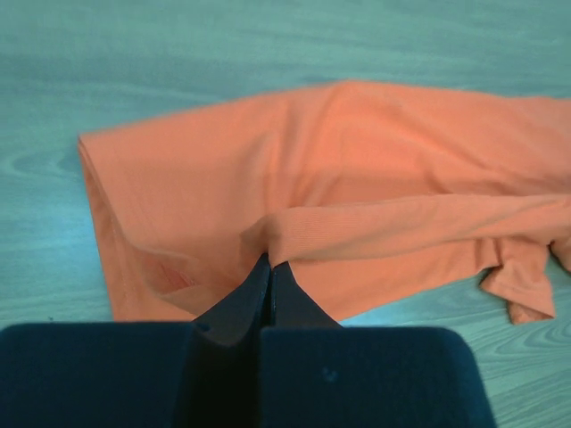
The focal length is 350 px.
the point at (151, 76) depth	27 centimetres.
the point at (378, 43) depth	35 centimetres.
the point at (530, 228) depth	35 centimetres.
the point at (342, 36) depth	34 centimetres.
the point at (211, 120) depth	28 centimetres.
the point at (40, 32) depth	25 centimetres.
